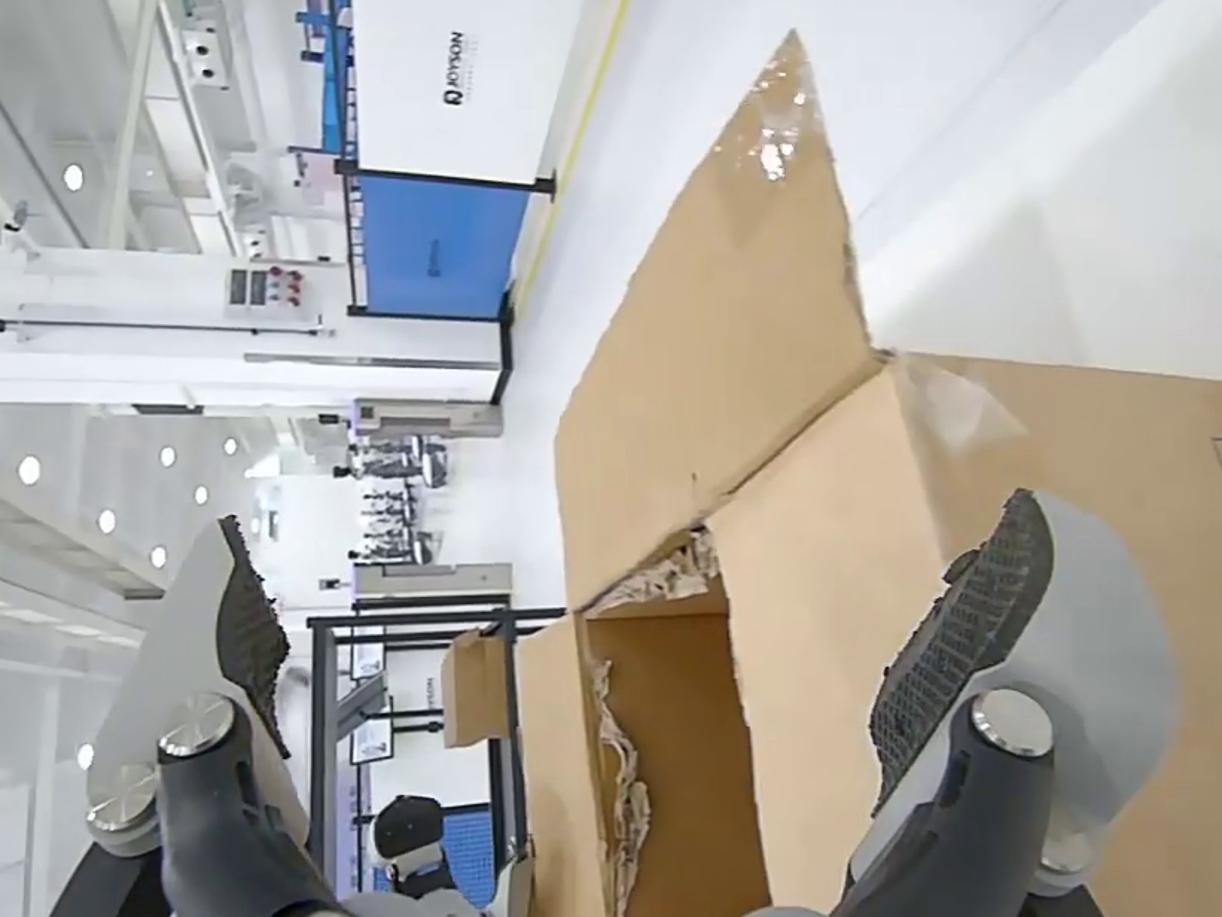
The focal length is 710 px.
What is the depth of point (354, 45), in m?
2.996
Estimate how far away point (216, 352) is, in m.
3.832
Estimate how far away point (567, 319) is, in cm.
362.1
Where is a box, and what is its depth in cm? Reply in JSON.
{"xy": [474, 700], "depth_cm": 143.8}
